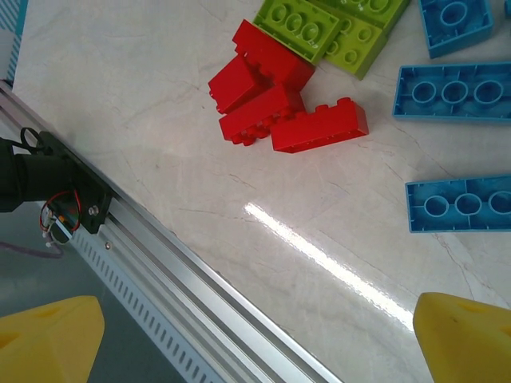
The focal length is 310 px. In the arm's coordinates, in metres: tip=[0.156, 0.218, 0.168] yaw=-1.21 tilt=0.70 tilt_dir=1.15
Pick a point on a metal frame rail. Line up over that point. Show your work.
Metal frame rail: pixel (160, 262)
Going straight down, the gripper lands at: (368, 241)
Error right in the picture ≈ -0.227 m
Error up in the picture ≈ -0.039 m
Picture right, in the arm's axes = (cos(yaw), sin(yaw)) = (cos(-1.21), sin(-1.21)) = (0.353, -0.936)
Picture up, in the arm's axes = (-sin(yaw), cos(yaw)) = (0.936, 0.353)
Move = error right * picture right + error up * picture up = -0.227 * (0.353, -0.936) + (-0.039) * (0.936, 0.353) = (-0.117, 0.199) m
Goal = tip + move = (0.156, 0.218) + (-0.117, 0.199) = (0.039, 0.417) m
Distance to move = sqrt((-0.117)^2 + 0.199^2) = 0.231 m
Lined up already (within 0.02 m)? 0.231 >= 0.02, so no
